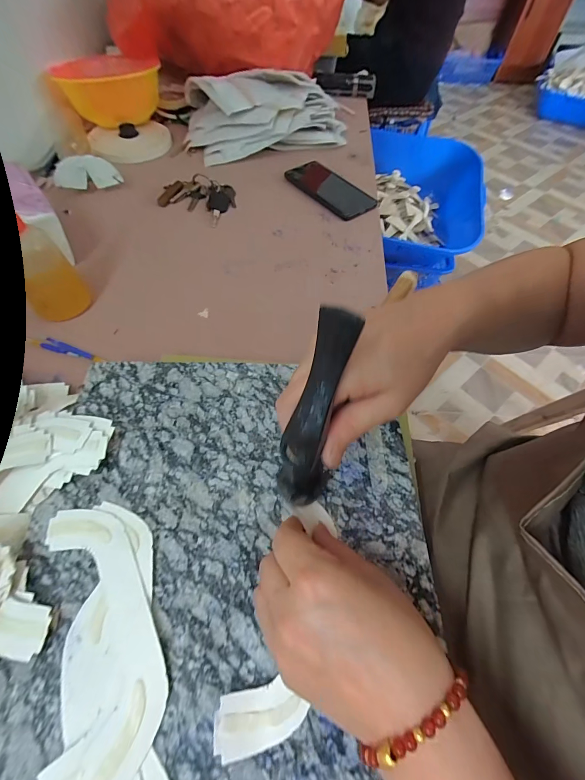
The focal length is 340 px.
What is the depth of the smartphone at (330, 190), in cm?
58.1
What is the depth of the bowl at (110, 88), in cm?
65.7
